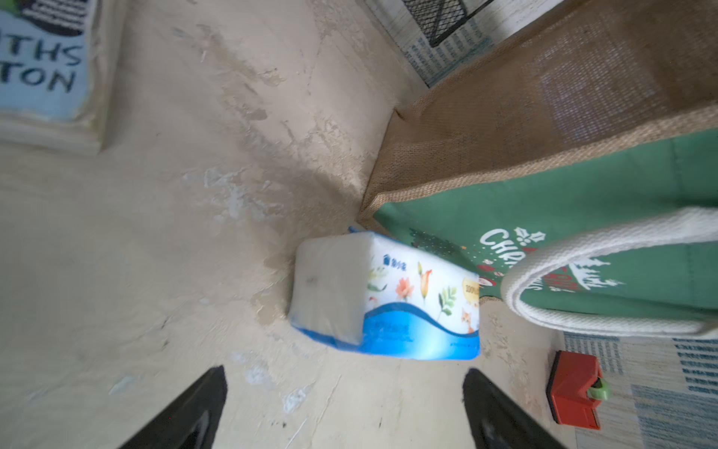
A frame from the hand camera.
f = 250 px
Input: What is the depth separation between pixel (253,243) and pixel (430,231), the farther of the two?
Options: 4.2 centimeters | 13.0 centimeters | 7.4 centimeters | 22.8 centimeters
Output: 7.4 centimeters
Input: Of pixel (592,274) and pixel (632,92), which sits deeper in the scene?
Options: pixel (592,274) | pixel (632,92)
Output: pixel (592,274)
Input: What's the distance from my viewpoint to pixel (604,316)?
Options: 15.7 centimeters | 31.3 centimeters | 11.1 centimeters | 22.2 centimeters
Output: 22.2 centimeters
Input: How far is pixel (468,95) from me, looking through this camera?
Options: 25.1 centimeters | 16.6 centimeters
Output: 25.1 centimeters
Input: Measure the straight-line distance from pixel (632,92) to pixel (592,274).
Options: 18.8 centimeters | 40.0 centimeters | 27.4 centimeters | 12.9 centimeters
Output: 12.9 centimeters
Input: What's the z-distance of pixel (555,36) from the camera?
Options: 35.7 centimeters | 65.2 centimeters | 19.5 centimeters
Output: 19.5 centimeters
